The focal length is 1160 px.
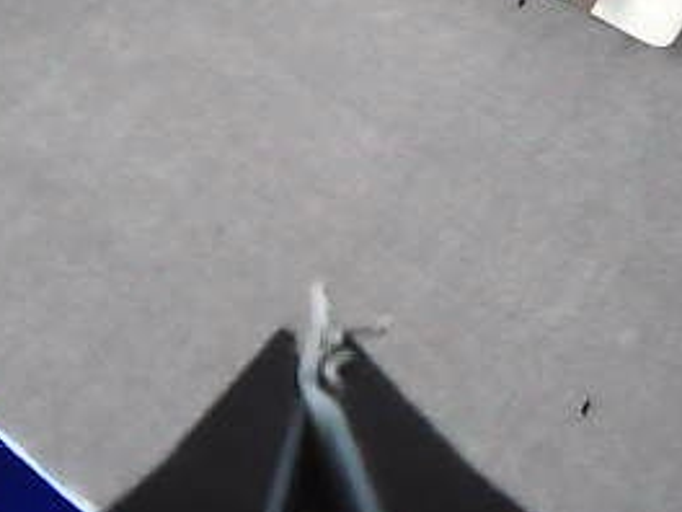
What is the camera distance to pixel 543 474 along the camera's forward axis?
1.416ft

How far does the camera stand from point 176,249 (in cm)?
45.5

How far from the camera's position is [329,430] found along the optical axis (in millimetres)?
108

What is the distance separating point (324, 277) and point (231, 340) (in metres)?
0.042

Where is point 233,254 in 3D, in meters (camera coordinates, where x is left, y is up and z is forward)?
(0.042, 0.001, 0.454)

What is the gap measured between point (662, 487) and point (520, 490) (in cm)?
5.0

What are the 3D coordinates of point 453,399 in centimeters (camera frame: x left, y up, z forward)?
(-4.1, -5.2, 43.9)

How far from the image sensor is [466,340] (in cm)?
44.4

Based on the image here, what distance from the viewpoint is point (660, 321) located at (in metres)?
0.443

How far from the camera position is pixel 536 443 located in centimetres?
43.4

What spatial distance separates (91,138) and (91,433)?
11.6 centimetres

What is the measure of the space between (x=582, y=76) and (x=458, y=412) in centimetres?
14.4

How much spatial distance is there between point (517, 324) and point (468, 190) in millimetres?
55

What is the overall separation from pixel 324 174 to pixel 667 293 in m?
0.138

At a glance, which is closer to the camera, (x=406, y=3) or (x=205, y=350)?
(x=205, y=350)

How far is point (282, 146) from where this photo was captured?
1.522 feet

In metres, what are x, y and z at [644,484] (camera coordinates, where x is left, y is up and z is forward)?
(-0.108, -0.081, 0.430)

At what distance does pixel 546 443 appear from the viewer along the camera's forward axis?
0.434 m

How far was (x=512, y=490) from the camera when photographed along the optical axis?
0.431 meters
